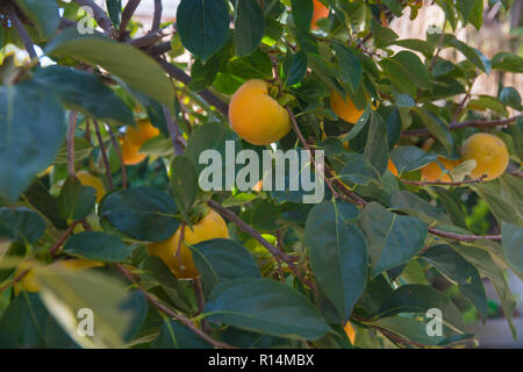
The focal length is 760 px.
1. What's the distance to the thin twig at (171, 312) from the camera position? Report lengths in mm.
679 millimeters
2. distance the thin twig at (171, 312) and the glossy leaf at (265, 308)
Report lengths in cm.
8.5 centimeters
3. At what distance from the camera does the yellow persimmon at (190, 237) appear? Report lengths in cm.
80.7 centimeters
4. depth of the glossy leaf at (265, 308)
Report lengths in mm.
669 millimeters
